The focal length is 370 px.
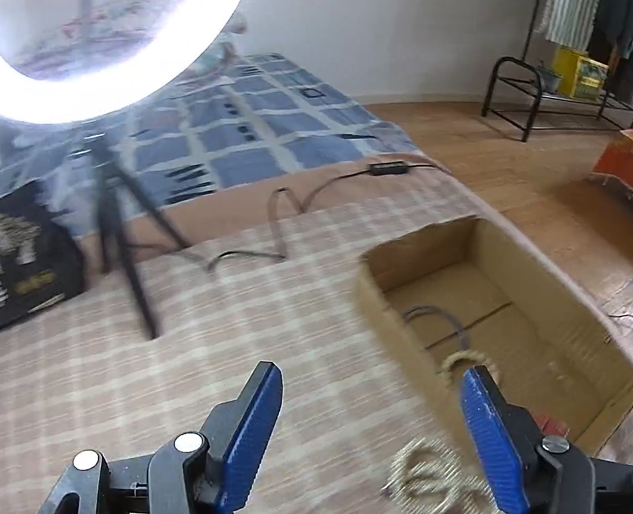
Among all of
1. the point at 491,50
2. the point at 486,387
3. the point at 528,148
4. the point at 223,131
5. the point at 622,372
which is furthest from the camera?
the point at 491,50

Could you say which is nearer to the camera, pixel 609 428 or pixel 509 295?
pixel 609 428

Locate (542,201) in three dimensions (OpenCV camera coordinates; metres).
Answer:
(0.819, -0.217, 1.159)

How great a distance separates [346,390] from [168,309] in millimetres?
204

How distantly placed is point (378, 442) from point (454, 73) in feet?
6.736

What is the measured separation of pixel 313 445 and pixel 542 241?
3.371 feet

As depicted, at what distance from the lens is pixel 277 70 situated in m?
1.139

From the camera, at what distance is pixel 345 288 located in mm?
393

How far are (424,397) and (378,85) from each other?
1735mm

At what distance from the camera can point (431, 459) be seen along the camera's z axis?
0.252 meters

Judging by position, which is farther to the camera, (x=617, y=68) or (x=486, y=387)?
(x=617, y=68)

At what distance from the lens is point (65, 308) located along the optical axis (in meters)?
0.364

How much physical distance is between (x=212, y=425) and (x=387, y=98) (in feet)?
6.364

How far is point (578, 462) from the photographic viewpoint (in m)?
0.055

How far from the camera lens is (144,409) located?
0.284 m

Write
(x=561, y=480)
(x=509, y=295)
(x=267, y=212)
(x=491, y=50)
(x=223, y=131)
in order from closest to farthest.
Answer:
(x=561, y=480) → (x=509, y=295) → (x=267, y=212) → (x=223, y=131) → (x=491, y=50)

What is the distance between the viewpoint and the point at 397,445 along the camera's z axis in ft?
0.865

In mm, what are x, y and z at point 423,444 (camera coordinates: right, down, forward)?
(84, 153, 263)

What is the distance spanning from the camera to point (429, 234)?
366mm

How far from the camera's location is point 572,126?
1868 mm

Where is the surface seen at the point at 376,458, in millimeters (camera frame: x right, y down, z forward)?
(43, 158, 256)

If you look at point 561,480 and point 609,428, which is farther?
point 609,428

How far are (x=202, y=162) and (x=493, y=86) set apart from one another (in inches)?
65.72
